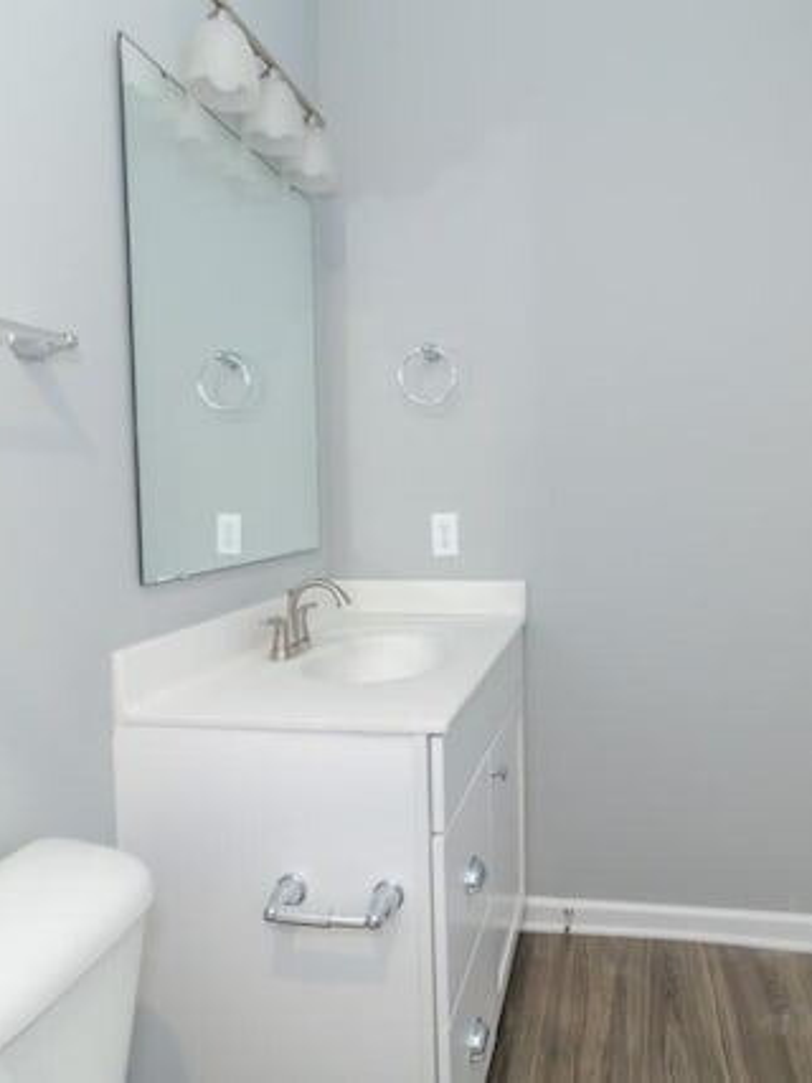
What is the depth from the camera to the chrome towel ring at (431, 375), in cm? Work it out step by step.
Opposite edges: (427, 342), (427, 408)
Physical size parallel to the image plane ≈ 17.7 cm
Size in pixels = 408 − 342 = 66 px
Focal length ≈ 710 px
Depth = focal length × physical size ÷ size in pixels = 710 × 17.7 ÷ 66 = 190.4 cm
